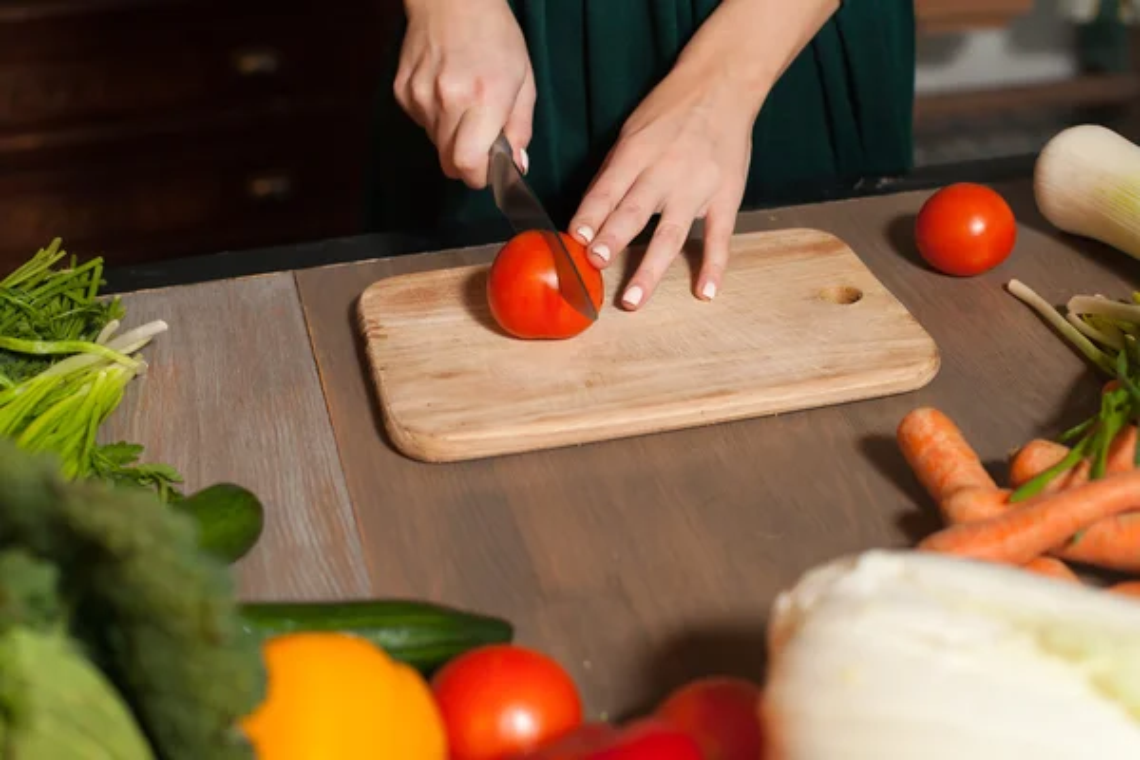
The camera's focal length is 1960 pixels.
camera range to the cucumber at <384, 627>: 973 millimetres.
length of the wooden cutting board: 332 millimetres.
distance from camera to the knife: 1233 millimetres.
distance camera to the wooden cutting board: 1202 millimetres.
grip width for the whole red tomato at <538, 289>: 70 millimetres.
